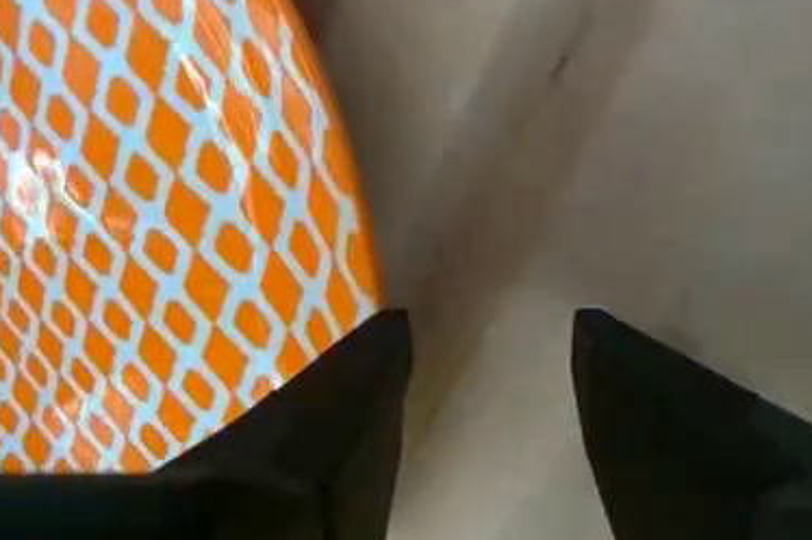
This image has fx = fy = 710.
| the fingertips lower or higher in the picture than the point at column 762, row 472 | higher |
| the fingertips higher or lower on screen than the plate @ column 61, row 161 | lower |
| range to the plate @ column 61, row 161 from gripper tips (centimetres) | 9.4 |
